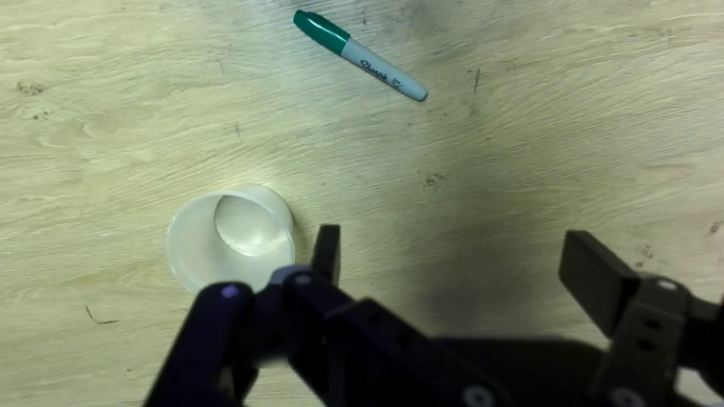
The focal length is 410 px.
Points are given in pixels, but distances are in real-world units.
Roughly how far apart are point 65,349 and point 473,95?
0.56 meters

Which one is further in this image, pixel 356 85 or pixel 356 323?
pixel 356 85

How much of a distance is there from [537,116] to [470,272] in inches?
7.05

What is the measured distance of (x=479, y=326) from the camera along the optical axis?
0.48 metres

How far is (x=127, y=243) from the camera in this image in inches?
18.08

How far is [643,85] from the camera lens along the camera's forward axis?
396mm

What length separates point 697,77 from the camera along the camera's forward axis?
0.39m

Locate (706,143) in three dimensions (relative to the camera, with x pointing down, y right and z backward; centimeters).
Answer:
(-6.0, 33.9, -41.3)

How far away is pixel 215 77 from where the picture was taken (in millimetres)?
399

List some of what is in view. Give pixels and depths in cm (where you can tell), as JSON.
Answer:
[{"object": "clear cup", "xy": [229, 243]}, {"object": "worktop", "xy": [113, 141], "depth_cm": 42.2}, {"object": "marker", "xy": [360, 56], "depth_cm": 38.0}]

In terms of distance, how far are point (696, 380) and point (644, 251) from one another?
7.58 inches

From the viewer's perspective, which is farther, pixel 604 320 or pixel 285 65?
pixel 285 65

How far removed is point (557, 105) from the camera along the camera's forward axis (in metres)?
0.40

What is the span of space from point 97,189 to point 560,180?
484 mm

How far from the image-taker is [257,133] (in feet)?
1.37

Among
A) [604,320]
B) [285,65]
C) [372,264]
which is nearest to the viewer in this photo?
[604,320]

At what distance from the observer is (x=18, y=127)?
419 mm

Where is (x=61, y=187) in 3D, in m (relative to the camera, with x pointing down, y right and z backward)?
(-0.017, -0.322, -0.440)
